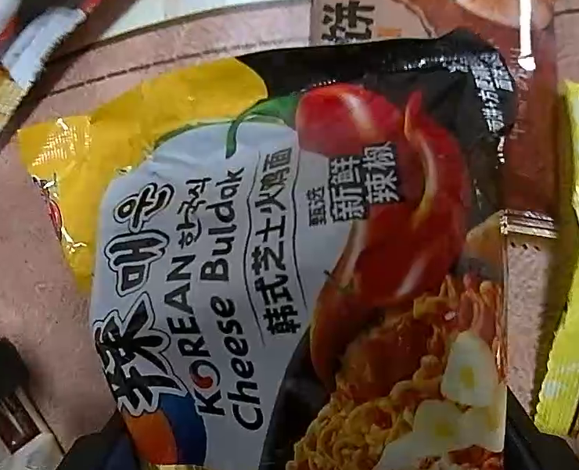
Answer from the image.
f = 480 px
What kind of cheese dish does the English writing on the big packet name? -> The English writing says Korean Cheese Buldak.
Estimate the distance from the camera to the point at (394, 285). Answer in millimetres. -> The range from the camera to the point at (394, 285) is 70 mm.
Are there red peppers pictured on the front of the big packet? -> Yes, red peppers are pictured on it.
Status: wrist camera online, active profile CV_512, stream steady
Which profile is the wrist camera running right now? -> CV_512
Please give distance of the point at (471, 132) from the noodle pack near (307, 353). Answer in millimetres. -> The distance of the point at (471, 132) from the noodle pack near (307, 353) is about 45 mm.
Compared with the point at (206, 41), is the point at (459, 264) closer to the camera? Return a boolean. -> true
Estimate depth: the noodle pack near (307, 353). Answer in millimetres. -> The z-distance from the camera to the noodle pack near (307, 353) is 74 mm.
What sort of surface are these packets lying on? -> A flat, brownish surface
